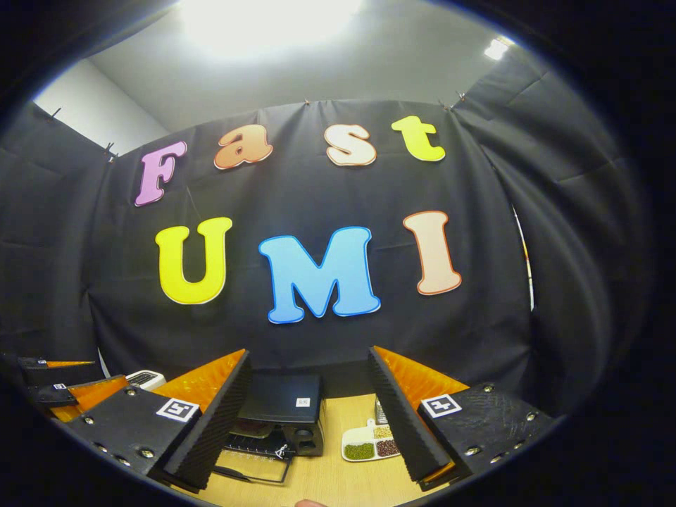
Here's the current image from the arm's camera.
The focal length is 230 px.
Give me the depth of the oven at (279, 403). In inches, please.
around 15.1 inches

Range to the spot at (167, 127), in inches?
around 60.9 inches

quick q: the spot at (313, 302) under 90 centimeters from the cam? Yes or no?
yes

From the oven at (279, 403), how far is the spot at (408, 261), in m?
around 0.581 meters

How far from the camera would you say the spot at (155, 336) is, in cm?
around 57.3 centimeters

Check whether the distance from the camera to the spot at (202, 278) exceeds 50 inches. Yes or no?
no

